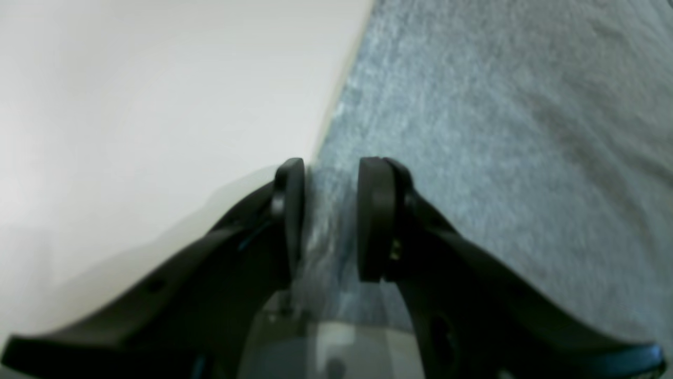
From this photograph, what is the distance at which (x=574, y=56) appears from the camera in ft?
0.62

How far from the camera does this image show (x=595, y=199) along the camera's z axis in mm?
197

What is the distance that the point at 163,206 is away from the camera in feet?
0.32

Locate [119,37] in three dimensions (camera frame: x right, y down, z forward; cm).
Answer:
(-7.3, -5.1, 9.2)

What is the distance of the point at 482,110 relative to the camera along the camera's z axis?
0.516 ft

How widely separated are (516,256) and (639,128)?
0.17 metres

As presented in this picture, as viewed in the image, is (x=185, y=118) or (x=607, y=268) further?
(x=607, y=268)

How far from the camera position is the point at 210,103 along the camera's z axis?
0.10 metres

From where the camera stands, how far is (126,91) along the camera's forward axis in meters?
0.09

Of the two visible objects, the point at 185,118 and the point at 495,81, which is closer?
the point at 185,118

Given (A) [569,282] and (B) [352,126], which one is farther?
(A) [569,282]

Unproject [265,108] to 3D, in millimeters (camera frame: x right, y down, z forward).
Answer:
(-30, -33, 111)

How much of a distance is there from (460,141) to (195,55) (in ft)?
0.42

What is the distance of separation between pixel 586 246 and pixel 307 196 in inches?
7.87

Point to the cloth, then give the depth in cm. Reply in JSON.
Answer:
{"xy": [499, 131], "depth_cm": 16.3}

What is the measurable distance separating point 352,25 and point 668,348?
0.36 metres

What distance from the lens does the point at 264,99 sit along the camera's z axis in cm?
11.1

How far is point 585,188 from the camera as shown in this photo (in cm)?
19.3
